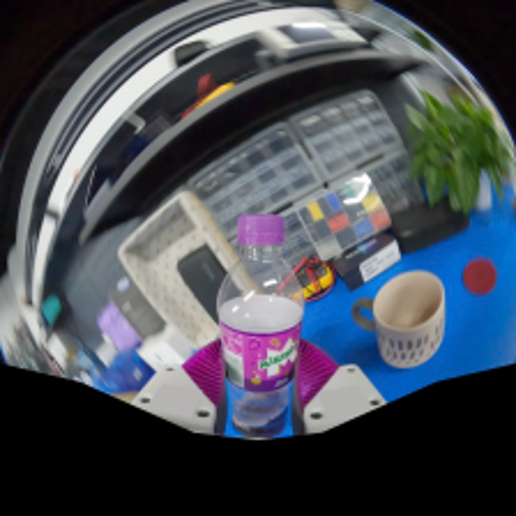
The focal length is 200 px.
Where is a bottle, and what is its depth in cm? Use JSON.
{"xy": [261, 302], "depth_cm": 10.1}
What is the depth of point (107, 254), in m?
0.716
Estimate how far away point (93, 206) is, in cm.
39.1
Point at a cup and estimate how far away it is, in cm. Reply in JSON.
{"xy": [406, 321], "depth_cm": 22.2}
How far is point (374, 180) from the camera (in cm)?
42.0
